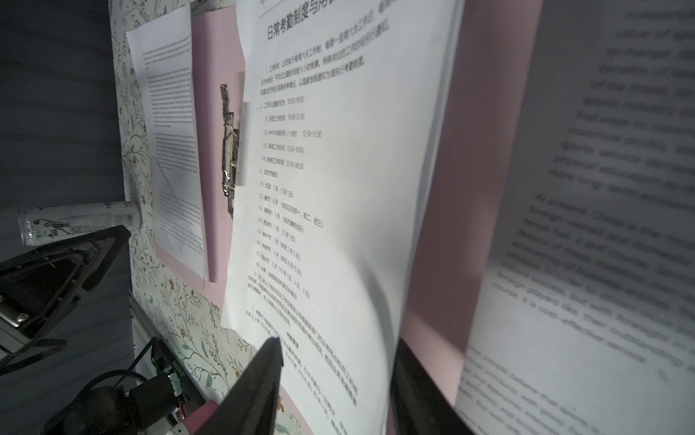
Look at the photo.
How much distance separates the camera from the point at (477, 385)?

5.2 inches

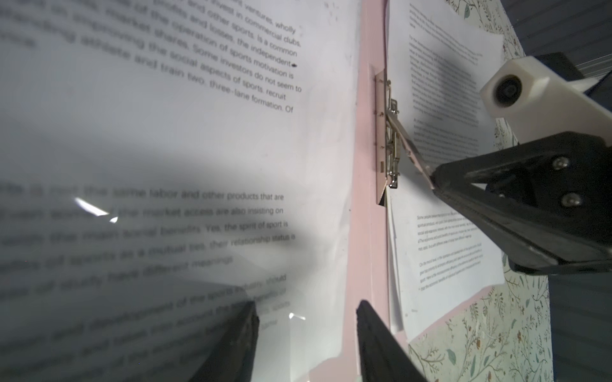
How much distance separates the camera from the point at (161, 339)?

3.4 inches

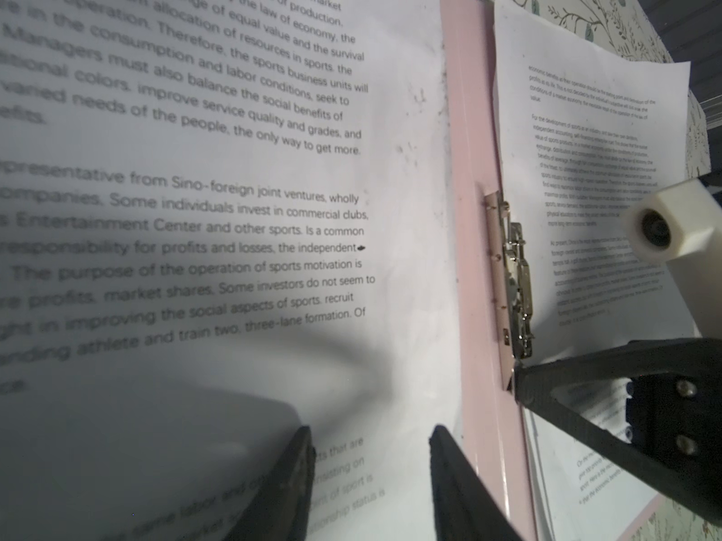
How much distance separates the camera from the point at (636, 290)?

8.4 inches

